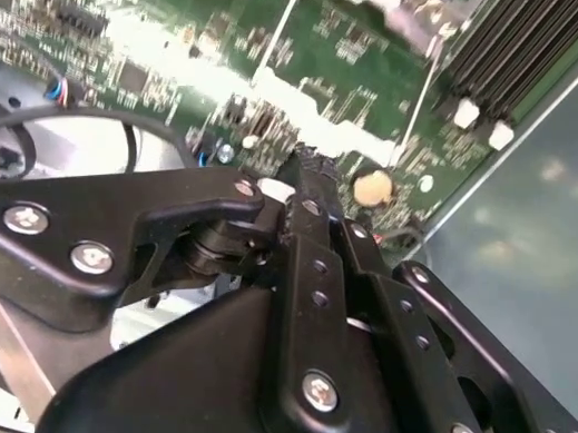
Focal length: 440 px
**Question:** Quick one: depth of pixel 375,86?
A. 19.5 cm B. 11.1 cm
**Answer:** A

**Question:** Camera distance of pixel 273,129?
A. 97.1 cm B. 20.6 cm C. 34.6 cm D. 57.9 cm
**Answer:** B

**Question:** I'm trying to figure out if pixel 207,220 or pixel 472,136 is closer to the camera. Which?
A. pixel 207,220 B. pixel 472,136
**Answer:** A

**Question:** What is the true 3D distance from pixel 273,129 to pixel 0,327?
A. 9.7 cm B. 15.6 cm
**Answer:** B

**Question:** nearer the camera? pixel 0,327 or pixel 292,28
A. pixel 292,28 B. pixel 0,327
**Answer:** B

**Question:** What's the distance from my viewpoint to pixel 364,317?
A. 5.6 cm B. 10.0 cm
**Answer:** B

**Question:** how far is it pixel 375,86 to pixel 364,317
A. 26.3 cm B. 6.1 cm C. 12.6 cm D. 54.7 cm
**Answer:** C

